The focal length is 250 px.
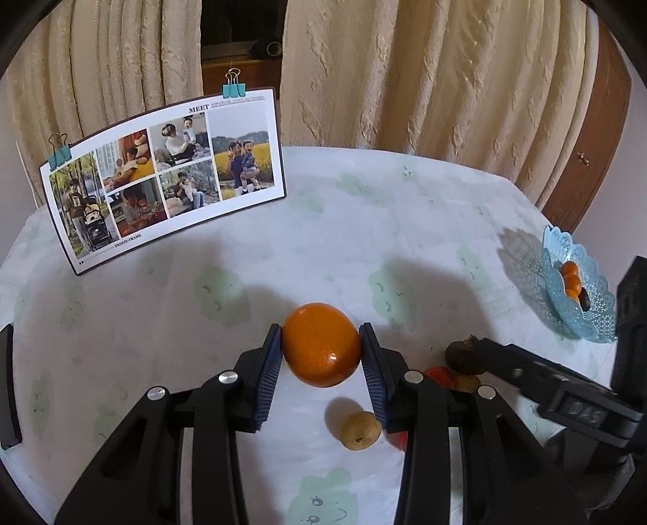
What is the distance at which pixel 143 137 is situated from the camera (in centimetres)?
18.1

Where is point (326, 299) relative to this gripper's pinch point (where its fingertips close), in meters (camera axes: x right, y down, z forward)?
(0.005, -0.006, 0.083)

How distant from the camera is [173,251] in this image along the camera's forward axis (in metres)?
0.232

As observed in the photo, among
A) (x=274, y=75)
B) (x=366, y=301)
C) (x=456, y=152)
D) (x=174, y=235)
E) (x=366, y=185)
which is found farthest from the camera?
(x=456, y=152)

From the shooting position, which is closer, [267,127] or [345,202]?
[267,127]

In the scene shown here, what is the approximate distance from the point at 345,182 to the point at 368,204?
0.187 ft

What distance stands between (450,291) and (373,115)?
1.440 ft

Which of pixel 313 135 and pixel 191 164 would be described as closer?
pixel 191 164

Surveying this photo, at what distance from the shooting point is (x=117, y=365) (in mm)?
144

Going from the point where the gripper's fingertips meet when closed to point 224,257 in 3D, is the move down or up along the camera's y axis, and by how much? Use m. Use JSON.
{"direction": "up", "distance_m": 0.043}

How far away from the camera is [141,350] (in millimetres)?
158

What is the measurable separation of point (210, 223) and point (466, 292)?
0.296m

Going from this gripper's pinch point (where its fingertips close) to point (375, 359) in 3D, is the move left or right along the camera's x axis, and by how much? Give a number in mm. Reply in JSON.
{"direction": "right", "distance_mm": 21}

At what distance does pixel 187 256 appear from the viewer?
0.230 m

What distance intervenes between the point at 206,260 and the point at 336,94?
49.1 cm

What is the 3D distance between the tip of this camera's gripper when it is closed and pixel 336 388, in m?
0.063

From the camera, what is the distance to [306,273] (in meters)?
0.231

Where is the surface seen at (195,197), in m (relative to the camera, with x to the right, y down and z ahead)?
(-0.139, -0.077, 0.245)

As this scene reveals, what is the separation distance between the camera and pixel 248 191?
0.277 m

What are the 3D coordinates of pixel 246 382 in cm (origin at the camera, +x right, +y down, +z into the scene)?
(-2.5, 3.9, 7.4)

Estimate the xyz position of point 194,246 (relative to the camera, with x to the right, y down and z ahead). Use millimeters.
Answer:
(-134, -22, 240)

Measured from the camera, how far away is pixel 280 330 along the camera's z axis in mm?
116

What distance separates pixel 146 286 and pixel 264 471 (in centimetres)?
19.4

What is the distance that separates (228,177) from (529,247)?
46.4 cm

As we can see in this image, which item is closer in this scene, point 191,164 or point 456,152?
point 191,164

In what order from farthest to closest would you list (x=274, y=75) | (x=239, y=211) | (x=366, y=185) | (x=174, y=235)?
(x=274, y=75)
(x=366, y=185)
(x=239, y=211)
(x=174, y=235)

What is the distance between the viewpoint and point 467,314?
215 mm
